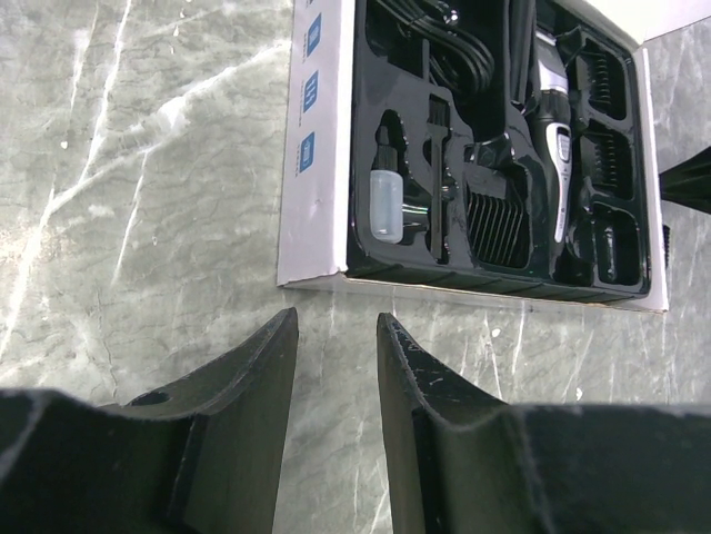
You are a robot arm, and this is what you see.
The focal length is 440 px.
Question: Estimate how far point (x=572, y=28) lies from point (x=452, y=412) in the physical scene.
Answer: 33.4 cm

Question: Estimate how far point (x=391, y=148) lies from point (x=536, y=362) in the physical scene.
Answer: 20.7 cm

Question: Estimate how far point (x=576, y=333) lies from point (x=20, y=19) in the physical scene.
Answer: 38.7 cm

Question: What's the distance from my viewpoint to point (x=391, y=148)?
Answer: 19.8 cm

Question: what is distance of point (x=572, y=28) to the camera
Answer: 30.4 cm

